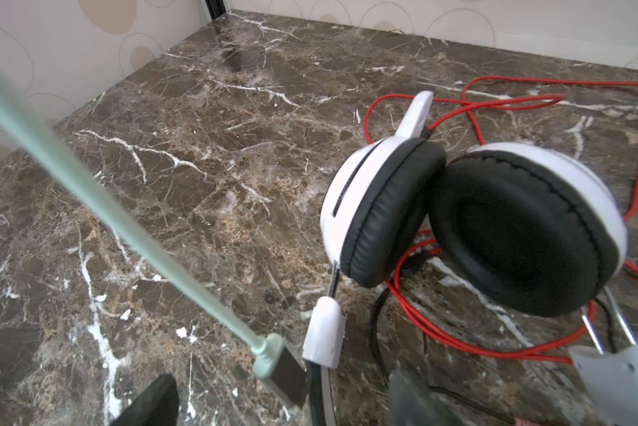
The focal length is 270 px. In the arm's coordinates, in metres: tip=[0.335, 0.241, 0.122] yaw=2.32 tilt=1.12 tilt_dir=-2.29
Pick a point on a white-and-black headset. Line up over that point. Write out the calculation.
White-and-black headset: at (343, 190)
Where the gripper would land: (307, 407)
Gap right in the picture: about 0.033 m
Gap up in the picture: about 0.102 m
Picture right, in the arm's axes = (cos(yaw), sin(yaw)) = (cos(2.32), sin(2.32)) = (-0.681, 0.732)
Picture up, in the arm's axes = (-sin(yaw), cos(yaw)) = (-0.732, -0.681)
Move = gap right * picture right + gap up * picture up = 0.033 * (-0.681, 0.732) + 0.102 * (-0.732, -0.681) = (-0.097, -0.045) m
Target = tip + move = (0.335, 0.241) + (-0.097, -0.045) = (0.238, 0.196) m
Length of the move = sqrt((-0.097)^2 + (-0.045)^2) = 0.107 m
Lined up before the move (within 0.02 m)? 0.107 >= 0.02, so no
